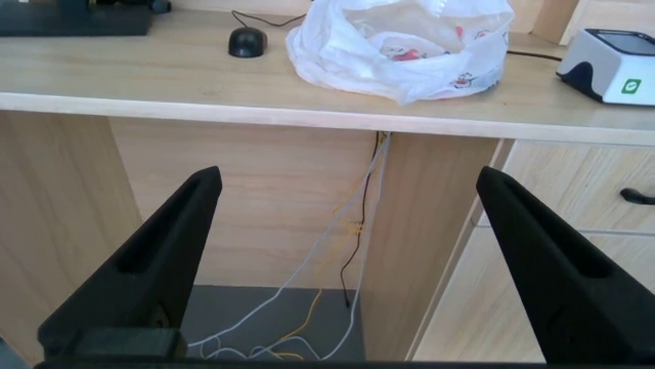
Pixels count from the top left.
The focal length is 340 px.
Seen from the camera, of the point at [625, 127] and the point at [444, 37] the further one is the point at [444, 37].
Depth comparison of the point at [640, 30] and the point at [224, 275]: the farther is the point at [224, 275].
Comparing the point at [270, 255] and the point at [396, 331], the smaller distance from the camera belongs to the point at [396, 331].
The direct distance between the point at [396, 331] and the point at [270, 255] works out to 52 centimetres.
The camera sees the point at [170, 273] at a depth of 9 centimetres.
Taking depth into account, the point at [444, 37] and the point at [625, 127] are 26 centimetres apart.
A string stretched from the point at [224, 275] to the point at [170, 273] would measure 120 centimetres.
